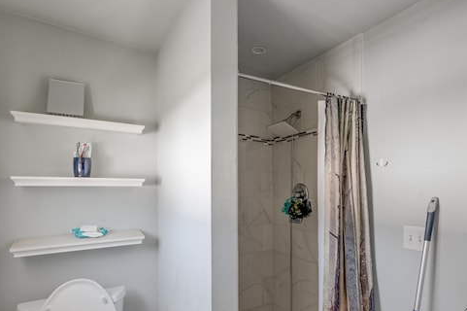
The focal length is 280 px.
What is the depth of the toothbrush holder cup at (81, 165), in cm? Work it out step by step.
Opposite edges: (82, 157), (82, 177)
Actual span ≈ 12.2 cm
Span in the image = 177 - 157 = 20 px
Depth = focal length · actual span / span in the image = 280 · 12.2 / 20 = 170.8 cm
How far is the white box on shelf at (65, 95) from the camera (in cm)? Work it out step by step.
Opposite edges: (47, 97), (85, 97)
Actual span ≈ 22.9 cm
Span in the image = 85 - 47 = 38 px
Depth = focal length · actual span / span in the image = 280 · 22.9 / 38 = 168.7 cm
